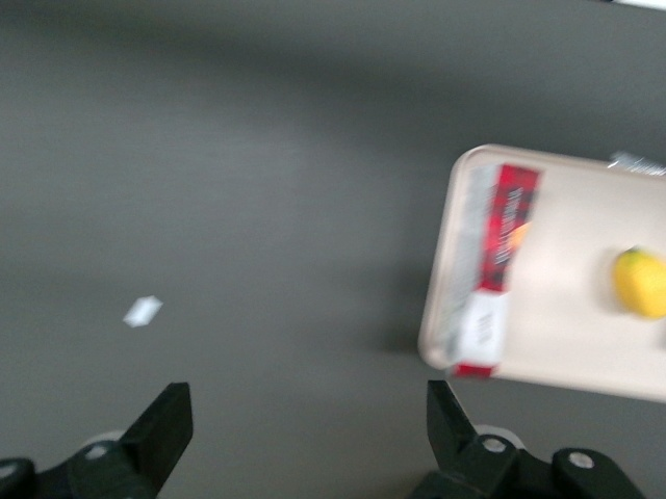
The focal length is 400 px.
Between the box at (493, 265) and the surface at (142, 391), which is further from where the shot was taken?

In terms of distance to the camera, between the surface at (142, 391) and the box at (493, 265) the larger belongs to the surface at (142, 391).

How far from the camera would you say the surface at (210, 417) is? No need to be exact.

The surface at (210, 417) has a depth from the camera of 51 cm.

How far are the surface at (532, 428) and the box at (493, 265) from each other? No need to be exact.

The surface at (532, 428) and the box at (493, 265) sit about 27 cm from each other.

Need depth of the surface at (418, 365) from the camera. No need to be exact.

The surface at (418, 365) is at a depth of 50 cm.

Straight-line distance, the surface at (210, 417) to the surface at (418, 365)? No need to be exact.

A straight line from the surface at (210, 417) to the surface at (418, 365) would be 27 cm long.

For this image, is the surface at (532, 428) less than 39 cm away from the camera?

Nope

